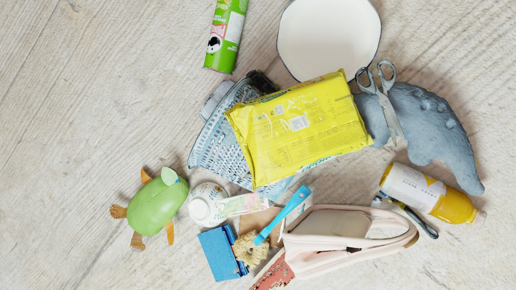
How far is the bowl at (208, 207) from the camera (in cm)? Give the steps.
Endpoints: (208, 181), (208, 227)
True size ≈ 11.3 cm
Size in the image = 227 − 181 = 46 px
Focal length ≈ 370 px
Distance from the camera = focal length × true size / size in the image = 370 × 11.3 / 46 = 90.9 cm
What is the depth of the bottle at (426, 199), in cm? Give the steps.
Endpoints: (383, 173), (484, 221)
True size ≈ 21.3 cm
Size in the image = √((484 − 383)² + (221 − 173)²) = 112 px
Distance from the camera = focal length × true size / size in the image = 370 × 21.3 / 112 = 70.4 cm
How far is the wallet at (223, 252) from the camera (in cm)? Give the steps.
Endpoints: (213, 228), (233, 279)
True size ≈ 13.6 cm
Size in the image = √((233 − 213)² + (279 − 228)²) = 55 px
Distance from the camera = focal length × true size / size in the image = 370 × 13.6 / 55 = 91.5 cm
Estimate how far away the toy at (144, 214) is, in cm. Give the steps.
Endpoints: (142, 168), (142, 251)
True size ≈ 21.4 cm
Size in the image = 251 − 168 = 83 px
Distance from the camera = focal length × true size / size in the image = 370 × 21.4 / 83 = 95.4 cm
